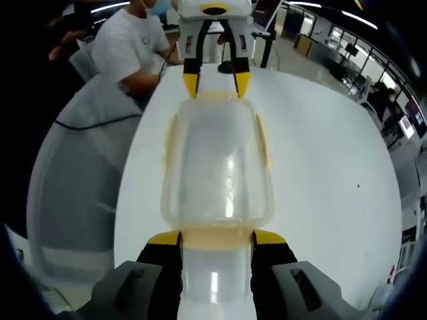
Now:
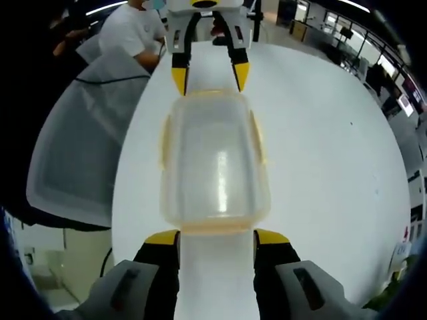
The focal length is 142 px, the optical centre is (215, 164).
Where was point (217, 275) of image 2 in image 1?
out of view
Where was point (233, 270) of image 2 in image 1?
out of view
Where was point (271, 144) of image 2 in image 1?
hidden
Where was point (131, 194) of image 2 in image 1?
hidden
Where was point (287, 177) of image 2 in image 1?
hidden
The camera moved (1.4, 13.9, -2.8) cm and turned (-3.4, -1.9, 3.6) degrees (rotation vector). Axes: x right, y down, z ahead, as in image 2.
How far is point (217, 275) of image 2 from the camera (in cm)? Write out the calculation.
Same point in image 1: out of view, so can't triangulate
Depth ≈ 15.8 cm
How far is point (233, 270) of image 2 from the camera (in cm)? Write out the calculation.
Same point in image 1: out of view, so can't triangulate
Depth ≈ 16.1 cm
